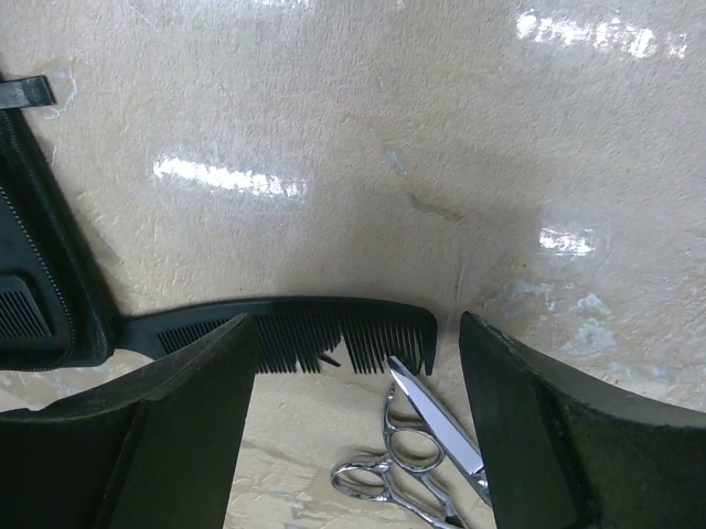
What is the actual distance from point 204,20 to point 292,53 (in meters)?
0.027

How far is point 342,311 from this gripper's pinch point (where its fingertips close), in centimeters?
1.0

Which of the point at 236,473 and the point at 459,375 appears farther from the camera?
the point at 236,473

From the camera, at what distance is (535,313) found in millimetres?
145

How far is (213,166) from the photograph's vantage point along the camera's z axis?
141mm

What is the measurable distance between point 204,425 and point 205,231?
2.97 inches

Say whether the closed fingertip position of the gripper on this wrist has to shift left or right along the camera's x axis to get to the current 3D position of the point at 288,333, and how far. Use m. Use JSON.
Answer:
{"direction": "left", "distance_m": 0.027}

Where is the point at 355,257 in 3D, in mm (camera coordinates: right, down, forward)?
(-2, -5, 147)

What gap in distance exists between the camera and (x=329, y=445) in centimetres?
19.3

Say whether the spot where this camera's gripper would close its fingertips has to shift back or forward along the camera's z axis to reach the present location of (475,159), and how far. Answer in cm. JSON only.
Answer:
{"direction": "back", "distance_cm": 2.4}

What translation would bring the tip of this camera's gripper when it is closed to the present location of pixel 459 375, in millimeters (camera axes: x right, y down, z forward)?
(38, 21, 13)

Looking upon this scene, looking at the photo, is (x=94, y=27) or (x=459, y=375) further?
(x=459, y=375)

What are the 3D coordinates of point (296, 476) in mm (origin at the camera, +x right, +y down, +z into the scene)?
(-32, 99, 207)

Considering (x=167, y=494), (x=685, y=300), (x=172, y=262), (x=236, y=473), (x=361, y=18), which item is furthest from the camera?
(x=236, y=473)

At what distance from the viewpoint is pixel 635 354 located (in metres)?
0.146

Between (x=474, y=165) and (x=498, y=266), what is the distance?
0.111 feet

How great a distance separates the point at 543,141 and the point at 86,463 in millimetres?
124

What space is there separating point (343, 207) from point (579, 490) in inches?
3.90

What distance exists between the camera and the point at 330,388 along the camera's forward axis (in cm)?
17.7

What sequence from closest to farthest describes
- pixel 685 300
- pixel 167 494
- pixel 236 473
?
pixel 167 494 → pixel 685 300 → pixel 236 473

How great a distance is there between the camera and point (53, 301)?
0.166 meters

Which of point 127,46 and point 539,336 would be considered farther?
point 539,336

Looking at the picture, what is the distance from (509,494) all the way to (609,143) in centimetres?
9.5

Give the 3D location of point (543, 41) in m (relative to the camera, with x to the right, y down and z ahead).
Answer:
(0.046, -0.059, 0.109)

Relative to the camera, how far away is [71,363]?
0.180 meters

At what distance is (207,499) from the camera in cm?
10.1

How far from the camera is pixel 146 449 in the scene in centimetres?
7.2
